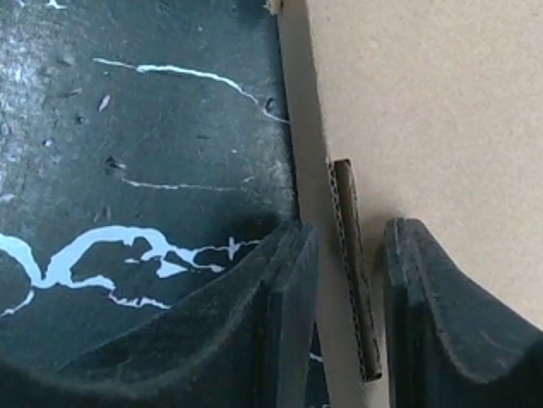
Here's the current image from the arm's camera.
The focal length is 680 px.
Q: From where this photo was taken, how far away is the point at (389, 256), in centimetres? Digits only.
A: 12.7
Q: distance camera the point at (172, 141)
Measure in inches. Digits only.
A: 6.8
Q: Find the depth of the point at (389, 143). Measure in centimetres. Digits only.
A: 15.2
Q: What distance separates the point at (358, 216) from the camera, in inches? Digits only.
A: 6.0
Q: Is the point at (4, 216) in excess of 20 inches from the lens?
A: no
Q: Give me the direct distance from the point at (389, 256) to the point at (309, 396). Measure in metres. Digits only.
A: 0.069
